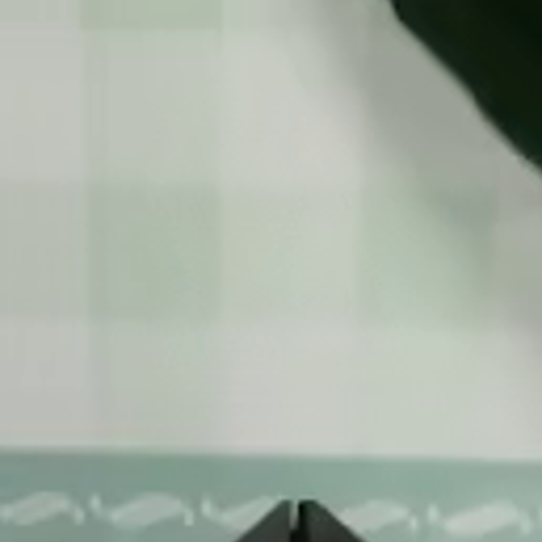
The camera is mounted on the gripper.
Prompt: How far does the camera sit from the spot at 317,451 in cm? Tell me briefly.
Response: Roughly 31.2 centimetres.

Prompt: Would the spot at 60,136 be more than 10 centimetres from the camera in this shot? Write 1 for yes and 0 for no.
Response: 1

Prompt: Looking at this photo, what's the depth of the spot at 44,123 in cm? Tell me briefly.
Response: It's 29.3 centimetres away.

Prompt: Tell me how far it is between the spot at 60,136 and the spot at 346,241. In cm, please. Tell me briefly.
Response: The distance is about 9.2 centimetres.

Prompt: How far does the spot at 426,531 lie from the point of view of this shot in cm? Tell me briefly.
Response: Around 31.6 centimetres.

